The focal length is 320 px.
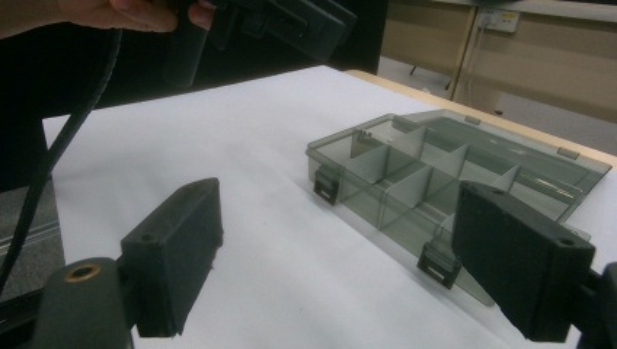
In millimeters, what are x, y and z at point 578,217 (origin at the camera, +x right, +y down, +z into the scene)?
(250, 40, 291)

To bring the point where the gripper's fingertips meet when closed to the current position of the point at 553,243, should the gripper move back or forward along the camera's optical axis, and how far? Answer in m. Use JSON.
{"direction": "back", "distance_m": 0.052}

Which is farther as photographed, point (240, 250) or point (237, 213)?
point (237, 213)

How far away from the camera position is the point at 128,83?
538 mm

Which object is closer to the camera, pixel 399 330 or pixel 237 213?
pixel 399 330

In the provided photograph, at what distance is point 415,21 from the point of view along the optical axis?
3.587 ft

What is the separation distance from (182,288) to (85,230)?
0.247 meters

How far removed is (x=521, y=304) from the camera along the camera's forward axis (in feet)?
0.224

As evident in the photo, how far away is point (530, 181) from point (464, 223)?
10.12 inches

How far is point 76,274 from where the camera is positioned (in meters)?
0.062

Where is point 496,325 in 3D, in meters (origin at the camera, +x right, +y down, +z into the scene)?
(0.119, 0.096, 0.199)

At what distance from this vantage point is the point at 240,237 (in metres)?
0.257

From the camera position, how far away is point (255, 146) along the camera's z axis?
38.2cm

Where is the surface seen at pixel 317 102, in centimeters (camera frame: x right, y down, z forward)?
(1.6, -11.2, 49.6)

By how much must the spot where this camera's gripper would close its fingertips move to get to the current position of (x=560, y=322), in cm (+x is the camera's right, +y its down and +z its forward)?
(4.3, 2.4, -4.8)

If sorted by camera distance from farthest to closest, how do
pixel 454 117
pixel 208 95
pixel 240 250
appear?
pixel 208 95 → pixel 454 117 → pixel 240 250

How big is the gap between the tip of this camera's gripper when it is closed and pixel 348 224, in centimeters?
16.7

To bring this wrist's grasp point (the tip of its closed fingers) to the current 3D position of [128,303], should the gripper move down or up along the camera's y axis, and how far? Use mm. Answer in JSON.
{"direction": "down", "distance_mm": 17}

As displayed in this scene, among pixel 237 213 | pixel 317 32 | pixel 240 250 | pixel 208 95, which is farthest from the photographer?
pixel 208 95

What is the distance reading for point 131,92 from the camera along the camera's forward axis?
1.787 feet

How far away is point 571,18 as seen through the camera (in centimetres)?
81.3

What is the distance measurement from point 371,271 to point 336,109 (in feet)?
0.976

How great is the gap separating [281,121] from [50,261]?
1.039 metres

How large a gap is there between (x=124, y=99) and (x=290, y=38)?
48.2 centimetres

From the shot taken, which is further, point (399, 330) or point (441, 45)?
point (441, 45)

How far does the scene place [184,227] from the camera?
69 millimetres
